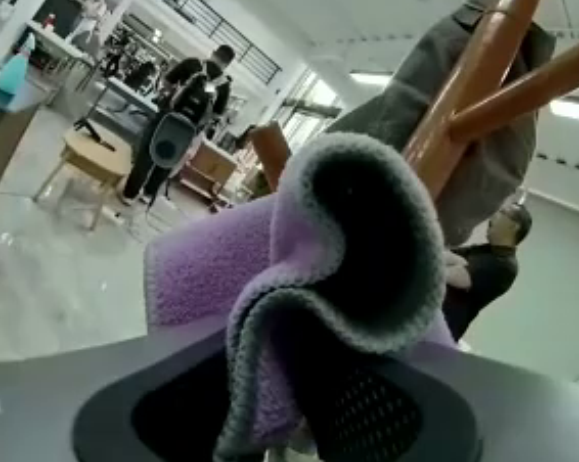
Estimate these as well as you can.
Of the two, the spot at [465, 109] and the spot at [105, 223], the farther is the spot at [105, 223].
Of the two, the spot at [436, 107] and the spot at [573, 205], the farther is the spot at [573, 205].
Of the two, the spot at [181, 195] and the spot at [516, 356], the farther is the spot at [181, 195].
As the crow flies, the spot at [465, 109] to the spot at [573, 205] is 3.79 m.
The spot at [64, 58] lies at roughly 2.92 m from the camera.
